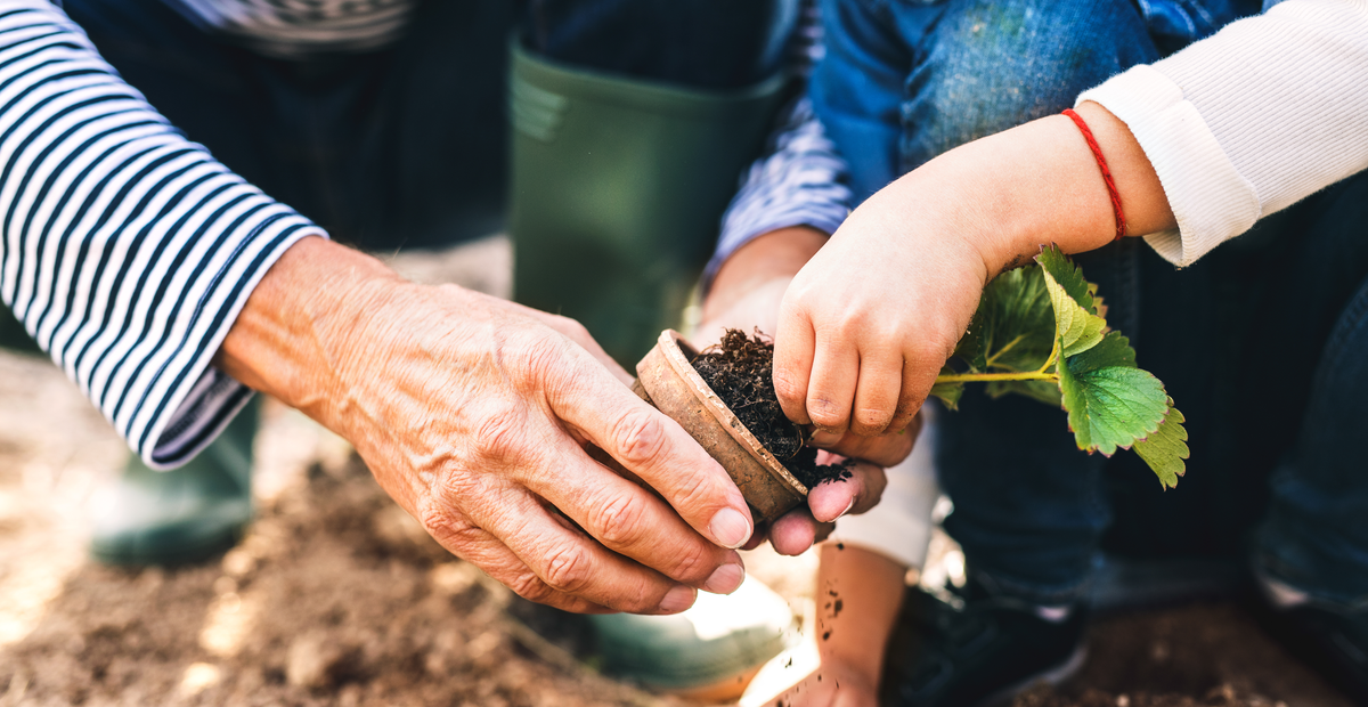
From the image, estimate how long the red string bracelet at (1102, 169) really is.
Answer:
Best guess, 4.5 cm.
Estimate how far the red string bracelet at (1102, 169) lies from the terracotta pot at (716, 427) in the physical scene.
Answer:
Somewhere around 15.1 cm.
